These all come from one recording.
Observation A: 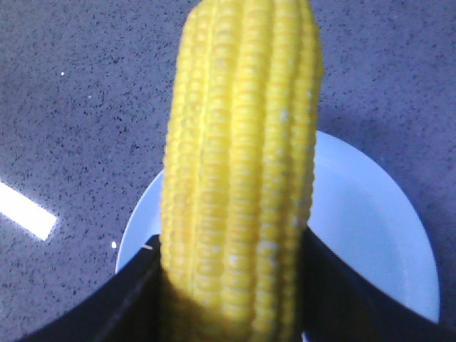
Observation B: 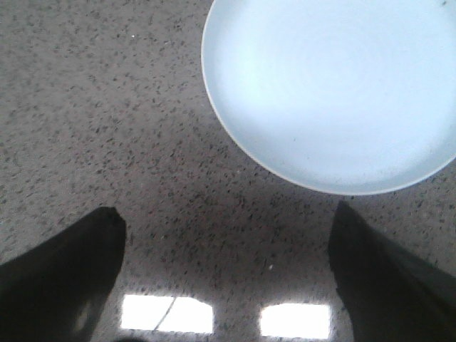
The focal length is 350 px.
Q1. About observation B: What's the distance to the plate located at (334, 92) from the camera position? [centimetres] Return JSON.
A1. {"value_cm": 24}

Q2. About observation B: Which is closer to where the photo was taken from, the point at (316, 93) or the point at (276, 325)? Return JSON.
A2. {"value": "point at (276, 325)"}

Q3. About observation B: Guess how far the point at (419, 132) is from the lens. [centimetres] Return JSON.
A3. {"value_cm": 23}

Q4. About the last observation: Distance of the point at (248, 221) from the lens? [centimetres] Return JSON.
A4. {"value_cm": 23}

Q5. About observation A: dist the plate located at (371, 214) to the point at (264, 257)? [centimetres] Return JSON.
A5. {"value_cm": 15}

